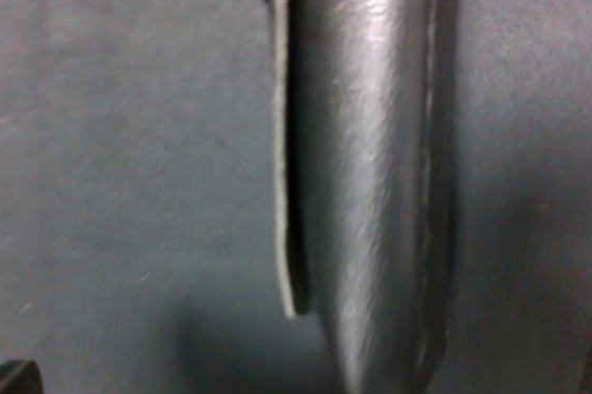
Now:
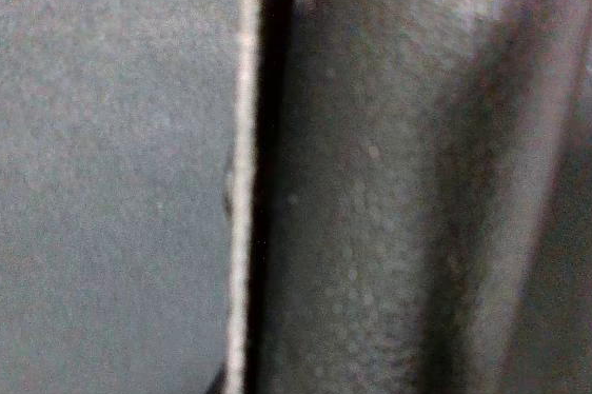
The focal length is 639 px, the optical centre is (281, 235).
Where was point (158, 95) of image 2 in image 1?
out of view
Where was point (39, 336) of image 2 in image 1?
[147, 141]
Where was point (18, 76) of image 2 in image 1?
out of view
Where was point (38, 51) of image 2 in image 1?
out of view
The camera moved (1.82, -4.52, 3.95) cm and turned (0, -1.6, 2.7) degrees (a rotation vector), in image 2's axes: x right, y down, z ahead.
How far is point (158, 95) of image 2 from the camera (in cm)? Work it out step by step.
In image 1: out of view, so can't triangulate
Depth ≈ 12.5 cm
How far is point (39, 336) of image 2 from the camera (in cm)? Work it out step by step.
In image 1: (147, 141)
Lens distortion: small
Corrected for the turn = (147, 141) rotated by (0, 1.6, -2.7) degrees = (161, 147)
Parallax in y = 147 − 336 = -189 px
Pixels from centre = 147 − 235 = -88 px
Depth = (focal length × move down − pixels from centre × move ahead) / parallax = (639 × (-4.52) − (-88) × 3.95) / (-189) = (-2888.28 − (-347.6)) / (-189) = -2540.68 / (-189) = 13.4 cm
